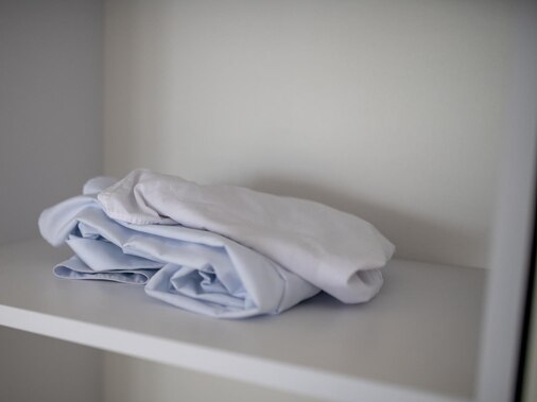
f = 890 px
Query: What distance separates pixel (x=472, y=28) from the camera?
Result: 874 mm.
Query: Is distance camera to the light blue fabric at (x=169, y=261) smaller than 1000 mm?
Result: Yes.
Query: Tell me the distance from the viewpoint to the white fabric at (x=261, y=227).
Result: 766 mm.
Query: the depth at the folded white cloth at (x=214, y=243)?
Result: 719 mm.
Query: From the camera, how far is pixel (x=265, y=115)?
Result: 992 mm.
Query: Find the depth of pixel (x=99, y=64).
Result: 1085 mm.
